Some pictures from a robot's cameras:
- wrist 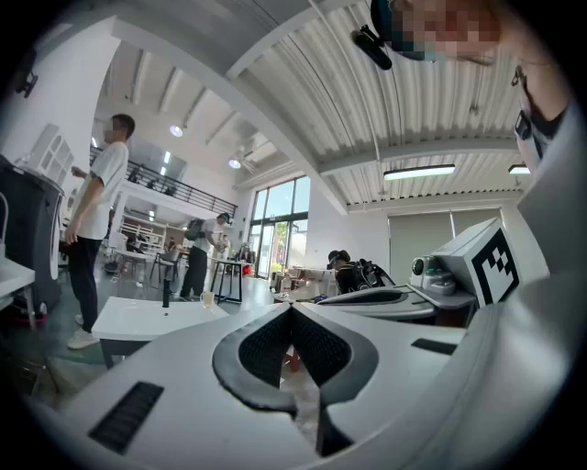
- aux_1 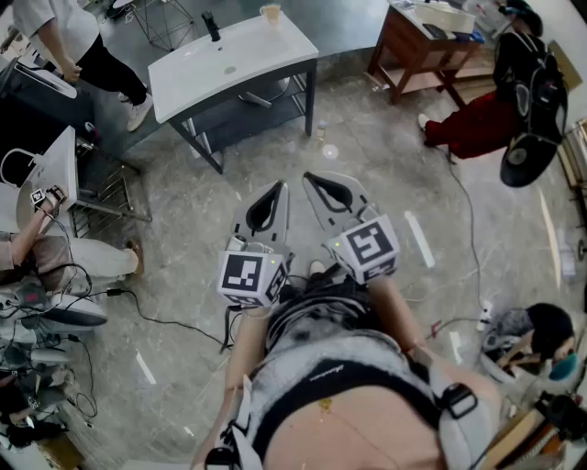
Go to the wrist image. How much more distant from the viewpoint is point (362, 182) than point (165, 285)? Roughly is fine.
about 2.1 meters

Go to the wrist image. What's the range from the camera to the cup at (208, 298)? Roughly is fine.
about 0.8 meters

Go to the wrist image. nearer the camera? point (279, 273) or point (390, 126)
point (390, 126)

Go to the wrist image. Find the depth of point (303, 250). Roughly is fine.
about 4.9 meters

